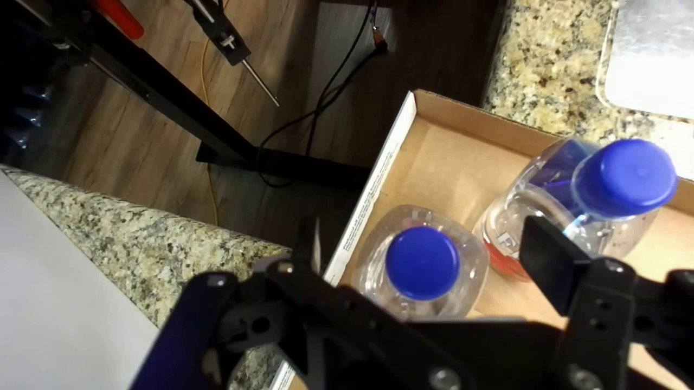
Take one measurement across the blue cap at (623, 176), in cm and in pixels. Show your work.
Real size ≈ 3.0 cm
Opposite edges: (609, 144), (640, 214)
Size in pixels = √((640 − 609)² + (214 − 144)²) = 77 px
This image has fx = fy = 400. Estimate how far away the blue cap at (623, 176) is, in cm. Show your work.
Depth = focal length × real size ÷ size in pixels = 400 × 3.0 ÷ 77 = 15.6 cm
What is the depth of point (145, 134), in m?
1.43
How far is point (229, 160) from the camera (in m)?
1.27
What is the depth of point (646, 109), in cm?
34.4
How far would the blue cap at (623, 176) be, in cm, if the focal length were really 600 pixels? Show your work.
Depth = focal length × real size ÷ size in pixels = 600 × 3.0 ÷ 77 = 23.4 cm
